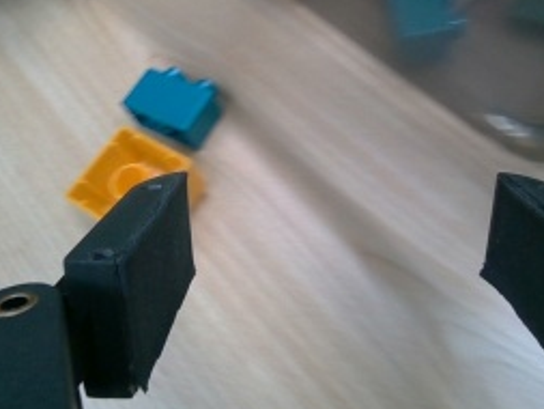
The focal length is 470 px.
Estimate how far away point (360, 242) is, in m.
0.16
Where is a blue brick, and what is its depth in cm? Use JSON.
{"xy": [170, 104], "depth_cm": 17.4}
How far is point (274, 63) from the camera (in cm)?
19.5
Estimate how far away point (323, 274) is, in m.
0.15
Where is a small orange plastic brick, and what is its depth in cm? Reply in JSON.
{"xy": [136, 158], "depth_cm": 16.4}
